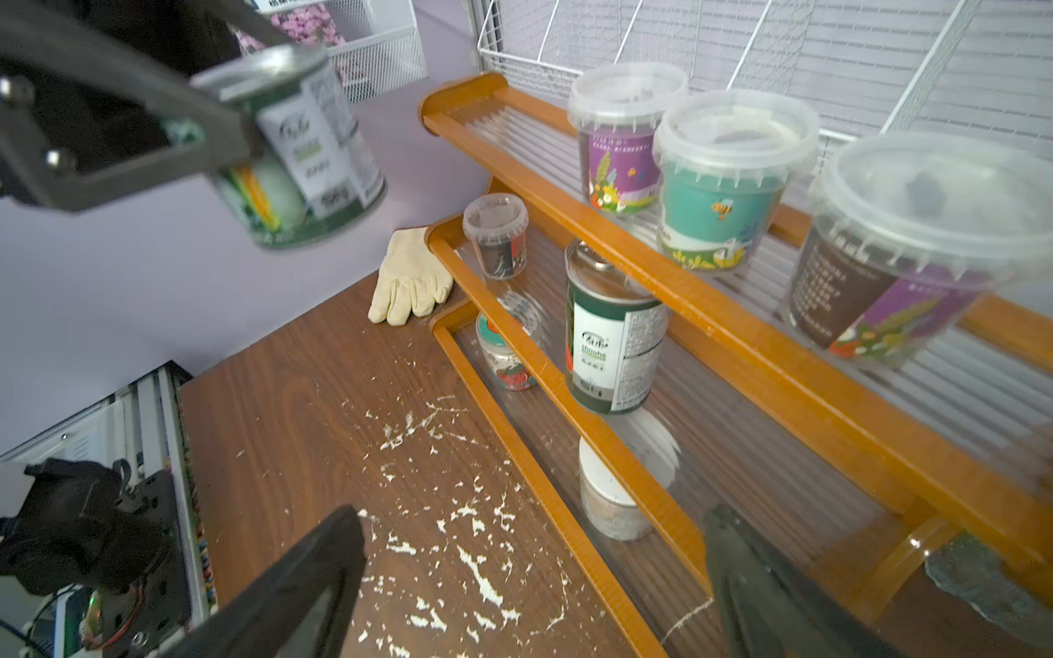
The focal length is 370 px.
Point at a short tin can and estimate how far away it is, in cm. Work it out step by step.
Location: (616, 316)
Edges: (566, 327), (667, 326)
Size in pixels = √((667 - 566)² + (327 - 326)²) = 101 px
Real size ≈ 6.5 cm
Distance = focal length × real size / size in pixels = 370 × 6.5 / 101 = 23.8 cm
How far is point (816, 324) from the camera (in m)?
0.156
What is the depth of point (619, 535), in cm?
35.5
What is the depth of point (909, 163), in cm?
13.4
